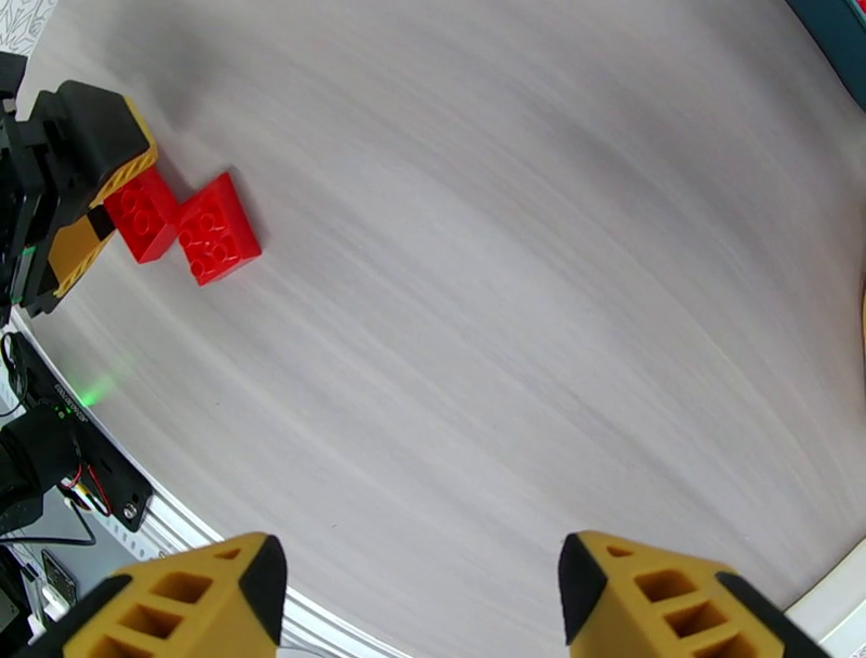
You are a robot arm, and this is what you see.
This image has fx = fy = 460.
the stray red lego at 218,238 fingertip range: 0.17 m
